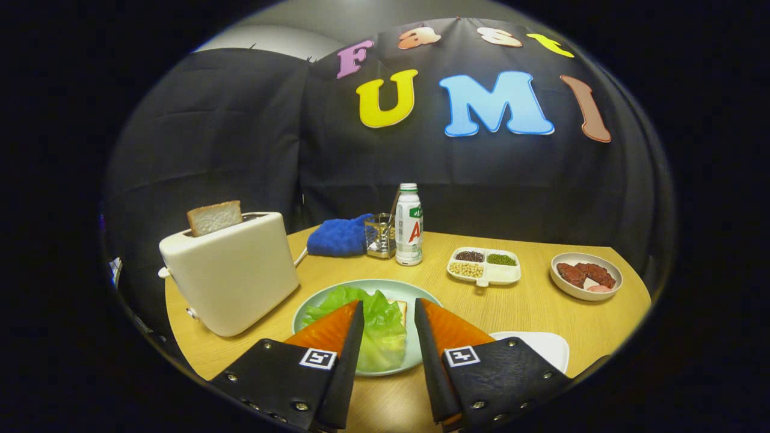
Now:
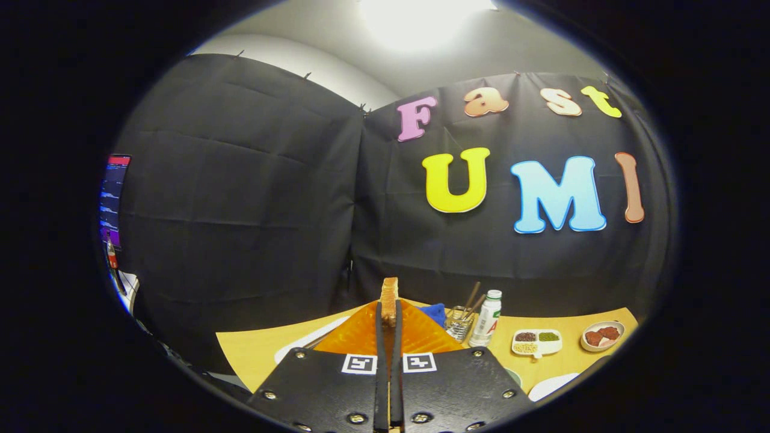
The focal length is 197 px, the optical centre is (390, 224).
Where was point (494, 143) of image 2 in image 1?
[424, 66]
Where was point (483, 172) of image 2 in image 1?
[412, 88]
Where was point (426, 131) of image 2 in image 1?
[361, 66]
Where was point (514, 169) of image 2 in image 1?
[442, 83]
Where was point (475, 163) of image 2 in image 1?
[404, 82]
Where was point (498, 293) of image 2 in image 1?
[411, 184]
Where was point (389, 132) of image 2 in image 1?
[329, 73]
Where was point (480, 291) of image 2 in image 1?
hidden
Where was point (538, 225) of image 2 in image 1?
[470, 127]
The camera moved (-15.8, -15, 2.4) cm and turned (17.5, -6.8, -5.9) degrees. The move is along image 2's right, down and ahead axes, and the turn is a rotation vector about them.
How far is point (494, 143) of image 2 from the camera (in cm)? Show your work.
Match in image 1: (424, 66)
Lens distortion: too large to triangulate
Depth by eye: about 66.9 cm
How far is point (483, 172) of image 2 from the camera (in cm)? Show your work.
Match in image 1: (412, 88)
Lens distortion: too large to triangulate
Depth by eye: about 69.6 cm
